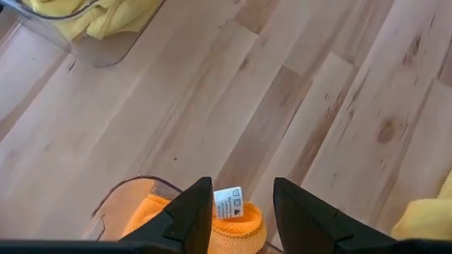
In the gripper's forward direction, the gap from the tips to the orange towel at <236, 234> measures 5.3 cm.
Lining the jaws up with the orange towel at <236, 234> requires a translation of 0.0 cm to the left and 6.5 cm down.
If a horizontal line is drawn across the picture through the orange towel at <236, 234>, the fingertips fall above it.
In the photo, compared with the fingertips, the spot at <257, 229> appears lower.
